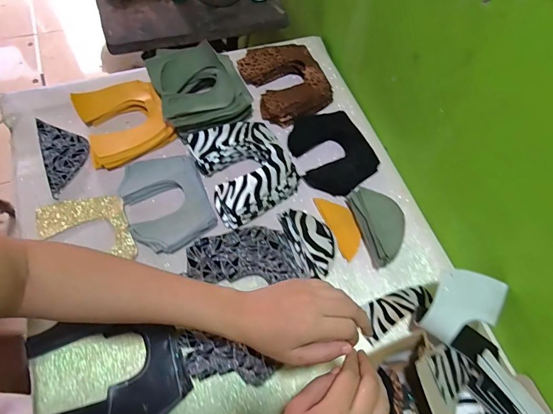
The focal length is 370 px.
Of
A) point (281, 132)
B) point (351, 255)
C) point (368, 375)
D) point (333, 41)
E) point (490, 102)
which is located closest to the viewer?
point (368, 375)

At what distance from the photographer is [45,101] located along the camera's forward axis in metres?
0.642

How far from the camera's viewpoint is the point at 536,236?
17.82 inches

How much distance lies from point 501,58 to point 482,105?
2.29 inches

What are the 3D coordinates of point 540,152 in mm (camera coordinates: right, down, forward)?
(302, -63, 423)

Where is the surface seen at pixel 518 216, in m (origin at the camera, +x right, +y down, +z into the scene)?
(0.300, 0.012, 0.460)

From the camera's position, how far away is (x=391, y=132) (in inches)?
26.36

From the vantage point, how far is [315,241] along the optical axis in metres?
0.548

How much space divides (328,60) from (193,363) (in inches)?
24.90

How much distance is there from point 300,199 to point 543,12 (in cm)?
37.6

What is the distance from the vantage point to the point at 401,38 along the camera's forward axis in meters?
0.554

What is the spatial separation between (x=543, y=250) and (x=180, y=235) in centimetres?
47.6

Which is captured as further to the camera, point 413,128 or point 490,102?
point 413,128

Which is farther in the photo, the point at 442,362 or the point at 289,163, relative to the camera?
the point at 289,163

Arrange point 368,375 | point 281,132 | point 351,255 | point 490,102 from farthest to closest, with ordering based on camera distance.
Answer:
point 281,132, point 351,255, point 490,102, point 368,375

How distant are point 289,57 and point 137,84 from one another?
11.19 inches

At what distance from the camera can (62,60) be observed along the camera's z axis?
64.60 inches

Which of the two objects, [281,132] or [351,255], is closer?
[351,255]

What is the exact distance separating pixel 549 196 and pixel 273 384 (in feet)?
1.326

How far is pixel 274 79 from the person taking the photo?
717mm

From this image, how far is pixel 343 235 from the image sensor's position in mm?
585

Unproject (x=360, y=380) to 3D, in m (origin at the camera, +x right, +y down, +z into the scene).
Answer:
(0.074, 0.153, 0.326)

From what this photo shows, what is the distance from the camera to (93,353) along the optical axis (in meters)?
0.477
